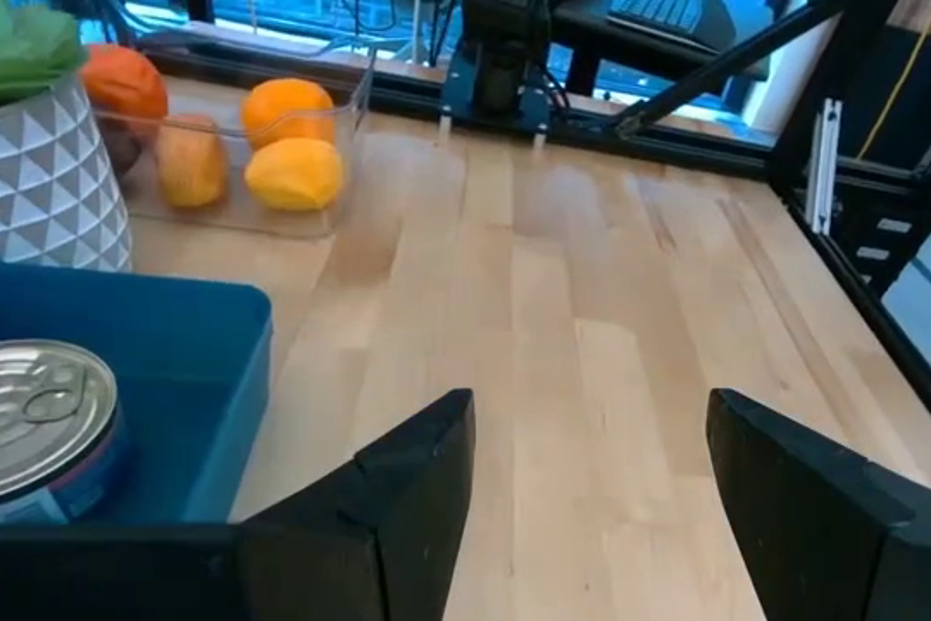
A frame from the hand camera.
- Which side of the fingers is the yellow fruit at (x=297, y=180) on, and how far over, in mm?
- left: 194 mm
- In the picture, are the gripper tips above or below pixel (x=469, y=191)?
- below
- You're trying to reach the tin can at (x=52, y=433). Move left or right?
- left
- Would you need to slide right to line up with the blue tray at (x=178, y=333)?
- no
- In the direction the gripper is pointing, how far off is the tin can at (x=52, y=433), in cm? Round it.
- 10 cm
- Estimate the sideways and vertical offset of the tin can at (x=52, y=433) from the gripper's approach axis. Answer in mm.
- left: 205 mm, then down: 65 mm
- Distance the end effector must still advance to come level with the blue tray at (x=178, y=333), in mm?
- 180 mm
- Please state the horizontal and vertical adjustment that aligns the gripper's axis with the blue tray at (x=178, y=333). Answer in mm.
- left: 203 mm, then down: 55 mm
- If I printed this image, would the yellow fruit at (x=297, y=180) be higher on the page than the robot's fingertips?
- yes
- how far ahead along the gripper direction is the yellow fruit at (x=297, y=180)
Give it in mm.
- 340 mm
